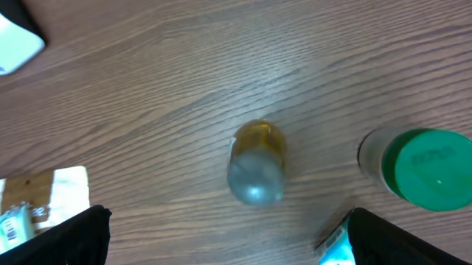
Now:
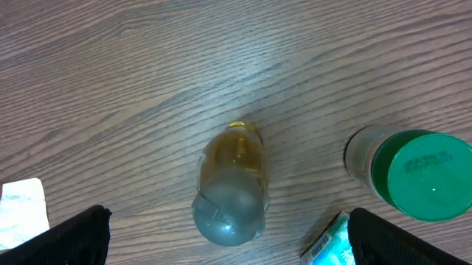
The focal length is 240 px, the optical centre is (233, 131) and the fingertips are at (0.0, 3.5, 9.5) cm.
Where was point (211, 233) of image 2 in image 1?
[242, 195]
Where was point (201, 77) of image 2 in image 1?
[228, 81]
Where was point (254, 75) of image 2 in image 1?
[275, 79]
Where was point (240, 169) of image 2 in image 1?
[264, 148]
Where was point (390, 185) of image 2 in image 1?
[398, 176]
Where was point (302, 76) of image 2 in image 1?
[319, 80]
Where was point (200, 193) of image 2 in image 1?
[232, 161]
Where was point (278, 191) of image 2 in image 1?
[295, 186]
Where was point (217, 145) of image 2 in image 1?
[246, 130]
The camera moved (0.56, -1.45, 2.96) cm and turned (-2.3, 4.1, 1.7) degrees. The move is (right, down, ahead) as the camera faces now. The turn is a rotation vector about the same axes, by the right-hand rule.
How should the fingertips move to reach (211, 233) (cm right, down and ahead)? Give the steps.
Same point in image 1: (242, 195)
Lens distortion: small
Without the rotation = (242, 195) rotated by (2.3, -4.1, -1.7) degrees = (227, 185)
Shift in y = 185 - 233 = -48 px
Pixels from centre = 185 - 131 = 54 px
Depth = (focal length * move down - pixels from centre * move ahead) / shift = (240 * (-1.45) - 54 * 2.96) / (-48) = (-348 - 159.84) / (-48) = -507.84 / (-48) = 10.6 cm
Right of the camera = (x - centre x) * depth / focal length = (211 - 233) * 10.6 / 240 = -1.0 cm
Down from the camera = (y - centre y) * depth / focal length = (233 - 131) * 10.6 / 240 = 4.5 cm
From the fingertips = (right, down, depth) - fingertips = (-1.0, 4.5, 10.6) - (0.0, 3.5, 9.5) = (-1.0, 1.0, 1.1) cm
Between the fingers? maybe
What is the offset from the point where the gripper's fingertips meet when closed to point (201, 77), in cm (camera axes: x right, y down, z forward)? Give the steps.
Same point in image 1: (228, 81)
Lens distortion: small
Without the rotation = (228, 81) rotated by (2.3, -4.1, -1.7) degrees = (209, 71)
Shift in x = 209 - 201 = 8 px, too small to triangulate
Depth: about 25.8 cm
Right of the camera = (x - centre x) * depth / focal length = (201 - 233) * 25.8 / 240 = -3.4 cm
Down from the camera = (y - centre y) * depth / focal length = (77 - 131) * 25.8 / 240 = -5.8 cm
From the fingertips = (right, down, depth) - fingertips = (-3.4, -5.8, 25.8) - (0.0, 3.5, 9.5) = (-3.4, -9.3, 16.3) cm
Between the fingers? no
